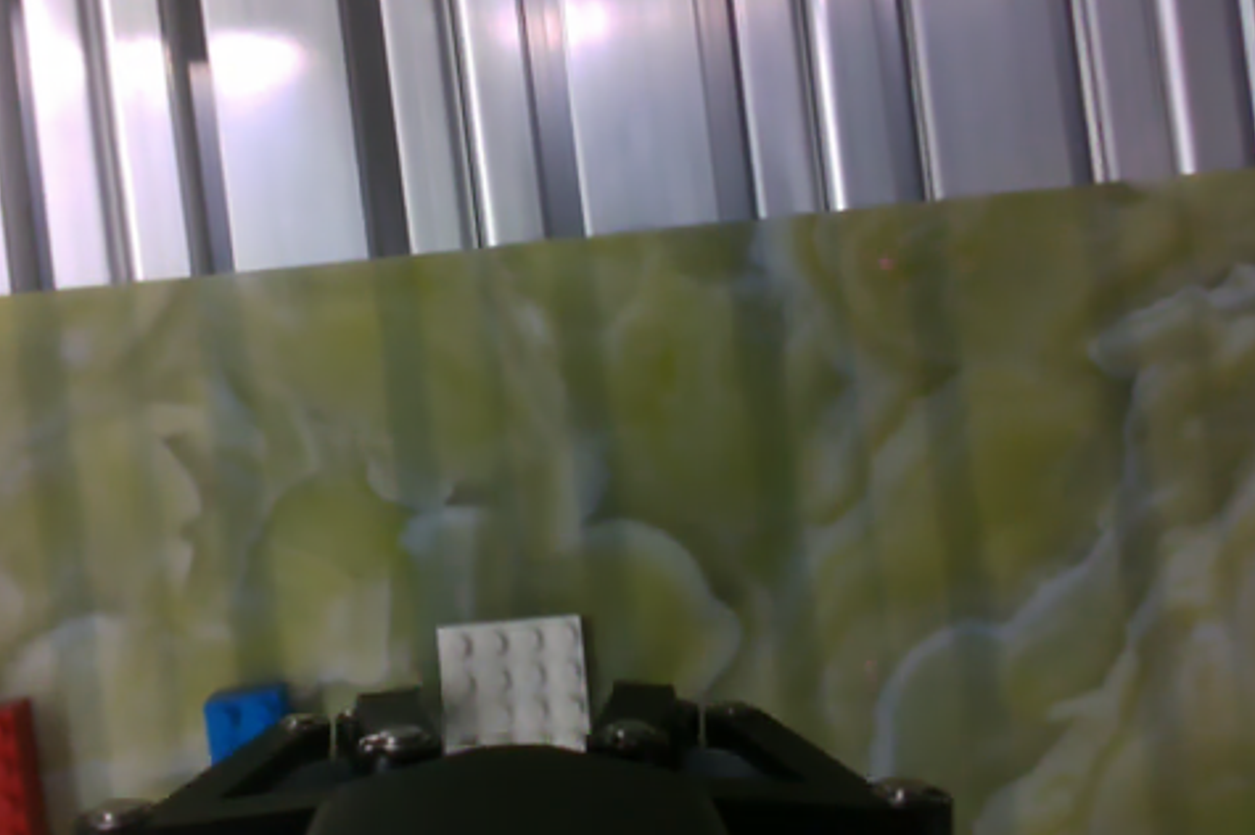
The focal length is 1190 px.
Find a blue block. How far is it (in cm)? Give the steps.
Position in the image: (231, 720)
Edges: (206, 728), (286, 715)
Size in pixels = sqrt((286 - 206)**2 + (728 - 715)**2) = 81 px
True size ~ 1.7 cm
Distance = focal length * true size / size in pixels = 1190 * 1.7 / 81 = 25.0 cm
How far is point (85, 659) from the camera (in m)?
0.266
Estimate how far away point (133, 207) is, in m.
0.269
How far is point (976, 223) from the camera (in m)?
0.270
